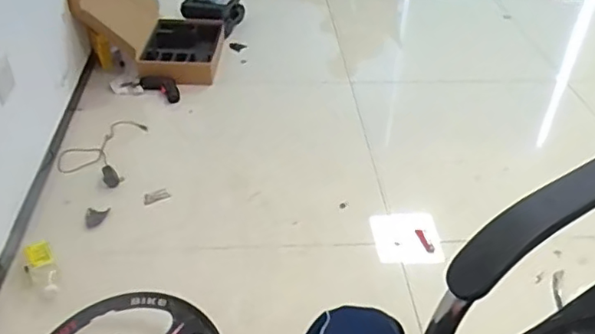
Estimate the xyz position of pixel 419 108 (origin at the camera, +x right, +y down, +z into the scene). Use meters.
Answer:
(0.465, -0.223, 2.193)

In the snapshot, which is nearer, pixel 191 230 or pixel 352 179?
pixel 191 230

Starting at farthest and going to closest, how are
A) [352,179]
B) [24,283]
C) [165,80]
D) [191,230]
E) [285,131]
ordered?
1. [165,80]
2. [285,131]
3. [352,179]
4. [191,230]
5. [24,283]

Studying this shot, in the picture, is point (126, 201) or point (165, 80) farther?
point (165, 80)

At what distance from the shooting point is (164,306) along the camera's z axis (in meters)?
1.142

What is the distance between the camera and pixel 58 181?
158.2 centimetres

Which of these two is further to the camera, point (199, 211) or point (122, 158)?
point (122, 158)

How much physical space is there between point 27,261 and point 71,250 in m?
0.101

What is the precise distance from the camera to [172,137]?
1.791m

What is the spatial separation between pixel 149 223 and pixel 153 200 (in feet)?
0.341

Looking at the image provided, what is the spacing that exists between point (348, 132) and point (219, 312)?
67.7cm

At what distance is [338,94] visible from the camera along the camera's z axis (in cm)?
185.3

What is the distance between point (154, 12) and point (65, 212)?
129.0cm

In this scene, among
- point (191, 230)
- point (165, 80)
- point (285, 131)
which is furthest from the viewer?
point (165, 80)

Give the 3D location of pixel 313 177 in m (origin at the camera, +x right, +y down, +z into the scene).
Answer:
(0.046, 0.029, 1.612)

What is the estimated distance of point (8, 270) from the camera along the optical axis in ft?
4.260

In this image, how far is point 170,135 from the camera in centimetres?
179.9

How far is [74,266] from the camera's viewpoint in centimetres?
133.5

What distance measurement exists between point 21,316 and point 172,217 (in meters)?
0.405

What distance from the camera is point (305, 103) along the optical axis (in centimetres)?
184.8

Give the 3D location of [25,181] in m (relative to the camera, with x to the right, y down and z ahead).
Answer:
(-0.670, 0.037, 1.423)

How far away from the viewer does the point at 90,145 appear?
1.711 metres

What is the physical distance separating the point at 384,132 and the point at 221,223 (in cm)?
96.9
